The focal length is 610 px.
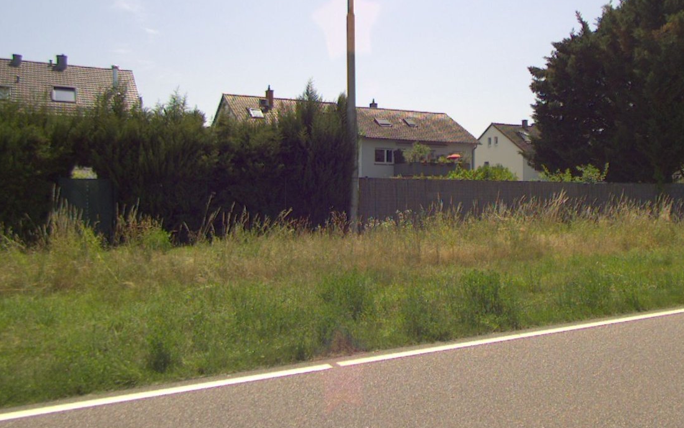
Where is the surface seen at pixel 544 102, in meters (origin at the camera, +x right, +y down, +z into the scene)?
(9.68, -5.14, 28.68)

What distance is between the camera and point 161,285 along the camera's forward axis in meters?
8.22

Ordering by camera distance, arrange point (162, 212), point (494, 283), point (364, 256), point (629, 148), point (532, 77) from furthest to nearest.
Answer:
point (532, 77) → point (629, 148) → point (162, 212) → point (364, 256) → point (494, 283)

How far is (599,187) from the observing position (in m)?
23.7

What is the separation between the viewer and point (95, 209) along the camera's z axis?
1545cm

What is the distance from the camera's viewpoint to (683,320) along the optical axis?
6793mm

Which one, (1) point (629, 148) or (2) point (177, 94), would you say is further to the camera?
(1) point (629, 148)

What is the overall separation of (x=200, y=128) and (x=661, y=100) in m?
18.0

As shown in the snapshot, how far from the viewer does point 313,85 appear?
1874 cm

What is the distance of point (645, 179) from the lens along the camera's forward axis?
26.5 meters

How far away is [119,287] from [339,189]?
1080 cm

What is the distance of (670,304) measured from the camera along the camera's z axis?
789 centimetres

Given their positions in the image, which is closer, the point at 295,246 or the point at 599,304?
the point at 599,304

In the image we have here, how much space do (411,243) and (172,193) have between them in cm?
774

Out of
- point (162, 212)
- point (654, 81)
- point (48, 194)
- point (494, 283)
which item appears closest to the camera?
point (494, 283)

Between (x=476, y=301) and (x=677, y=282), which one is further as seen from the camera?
(x=677, y=282)

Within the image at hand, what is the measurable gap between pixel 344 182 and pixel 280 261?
877cm

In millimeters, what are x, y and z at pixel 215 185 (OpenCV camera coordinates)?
(-3534, -789, 17290)

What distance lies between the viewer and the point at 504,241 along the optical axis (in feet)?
40.8

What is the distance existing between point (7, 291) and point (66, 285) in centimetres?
70

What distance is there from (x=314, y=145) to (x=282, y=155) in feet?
3.25

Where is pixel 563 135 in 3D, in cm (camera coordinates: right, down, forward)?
(1069, -363, 2886)

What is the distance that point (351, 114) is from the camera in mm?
18550
